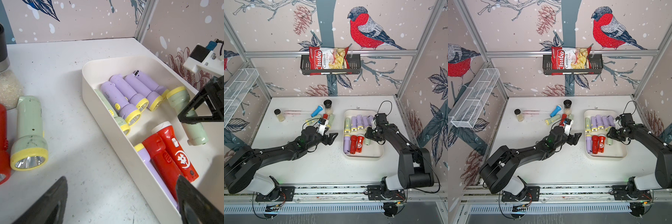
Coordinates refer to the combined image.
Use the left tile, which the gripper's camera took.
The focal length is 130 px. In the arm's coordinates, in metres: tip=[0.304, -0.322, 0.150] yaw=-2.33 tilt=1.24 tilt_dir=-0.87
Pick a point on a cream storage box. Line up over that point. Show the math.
Cream storage box: pixel (117, 147)
Spot straight below the gripper: (94, 208)
Error right in the picture: about 0.026 m
Error up in the picture: about 0.084 m
Picture right, in the arm's axes = (cos(yaw), sin(yaw)) = (cos(-2.33), sin(-2.33)) = (-0.688, -0.725)
Picture up, in the arm's axes = (-sin(yaw), cos(yaw)) = (0.725, -0.688)
Move = error right * picture right + error up * picture up = 0.026 * (-0.688, -0.725) + 0.084 * (0.725, -0.688) = (0.043, -0.077) m
Goal = tip + move = (0.304, -0.322) + (0.043, -0.077) = (0.347, -0.399) m
Distance to move = sqrt(0.043^2 + (-0.077)^2) = 0.088 m
Lined up already (within 0.02 m)? 0.088 >= 0.02, so no
